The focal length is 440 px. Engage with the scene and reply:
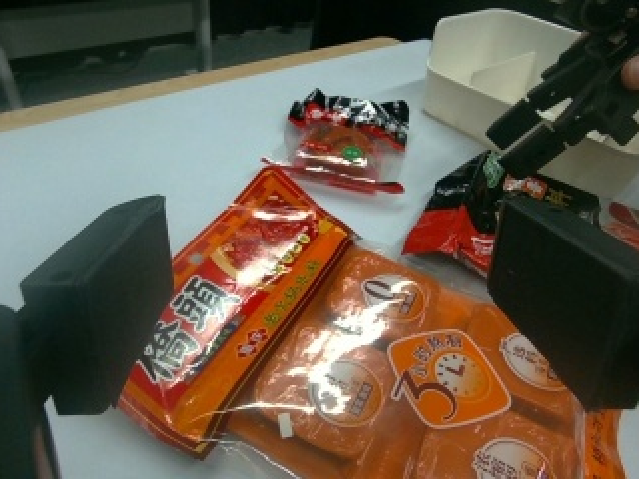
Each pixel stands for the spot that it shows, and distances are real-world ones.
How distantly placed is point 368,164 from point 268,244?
0.12 meters

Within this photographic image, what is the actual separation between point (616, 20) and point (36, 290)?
1.144ft

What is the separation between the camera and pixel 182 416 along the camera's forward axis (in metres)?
0.19

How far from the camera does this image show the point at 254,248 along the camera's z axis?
0.914ft

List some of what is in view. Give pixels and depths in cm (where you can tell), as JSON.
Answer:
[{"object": "smaller orange pouch", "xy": [232, 300], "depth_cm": 24.7}, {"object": "bin", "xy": [482, 68]}]

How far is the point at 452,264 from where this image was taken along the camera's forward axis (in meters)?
0.30

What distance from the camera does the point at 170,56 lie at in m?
2.15

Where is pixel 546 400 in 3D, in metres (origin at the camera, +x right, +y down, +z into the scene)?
(0.110, 0.078, 0.213)

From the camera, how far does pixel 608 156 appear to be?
363mm

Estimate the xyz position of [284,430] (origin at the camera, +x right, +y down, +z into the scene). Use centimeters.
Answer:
(-1.5, 8.4, 18.9)

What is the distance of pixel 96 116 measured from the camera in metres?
0.40

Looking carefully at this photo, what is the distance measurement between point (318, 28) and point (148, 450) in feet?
5.21

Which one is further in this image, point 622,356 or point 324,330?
point 324,330

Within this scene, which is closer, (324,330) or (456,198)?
(324,330)

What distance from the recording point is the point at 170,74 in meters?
2.00

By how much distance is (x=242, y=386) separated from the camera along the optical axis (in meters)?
0.20

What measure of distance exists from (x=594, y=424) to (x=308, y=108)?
1.131ft

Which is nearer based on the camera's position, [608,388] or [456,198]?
[608,388]
